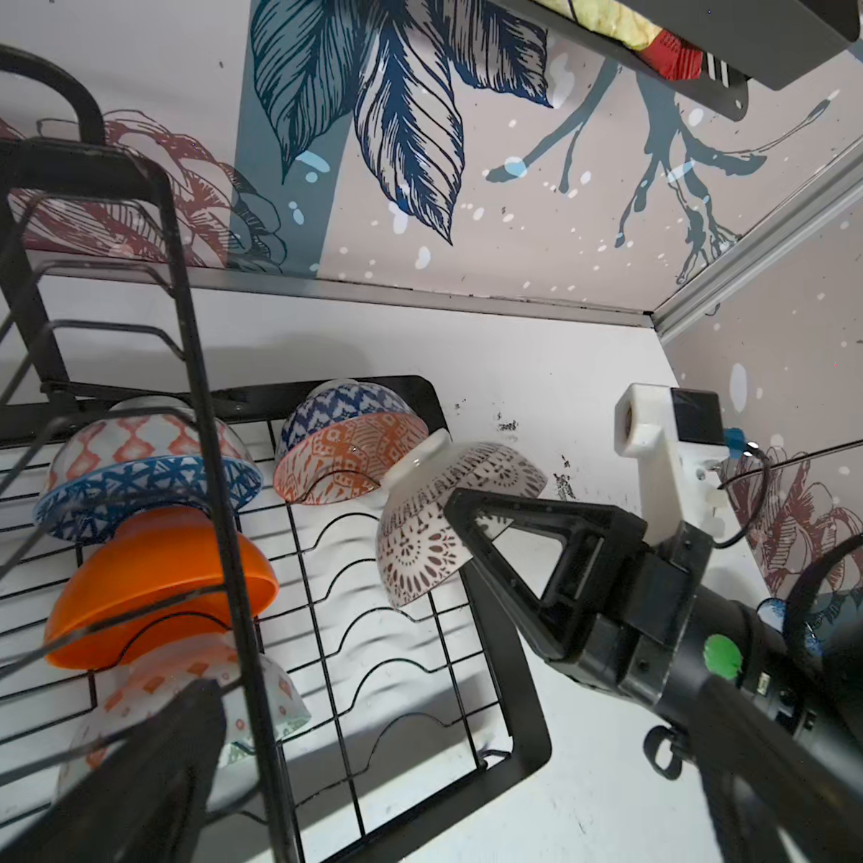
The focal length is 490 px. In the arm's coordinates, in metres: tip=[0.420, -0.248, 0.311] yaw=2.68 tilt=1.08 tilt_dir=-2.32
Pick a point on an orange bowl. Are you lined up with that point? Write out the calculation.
Orange bowl: pixel (157, 562)
Going straight down, the gripper lands at: (273, 723)
Error right in the picture ≈ -0.068 m
Error up in the picture ≈ 0.065 m
Picture right, in the arm's axes = (cos(yaw), sin(yaw)) = (cos(2.68), sin(2.68)) = (-0.895, 0.445)
Picture up, in the arm's axes = (-sin(yaw), cos(yaw)) = (-0.445, -0.895)
Move = error right × picture right + error up × picture up = -0.068 × (-0.895, 0.445) + 0.065 × (-0.445, -0.895) = (0.032, -0.088) m
Goal = tip + move = (0.420, -0.248) + (0.032, -0.088) = (0.452, -0.336) m
Distance to move = √(0.032² + (-0.088)²) = 0.094 m
Lined up (within 0.02 m)? 0.094 ≥ 0.02, so no
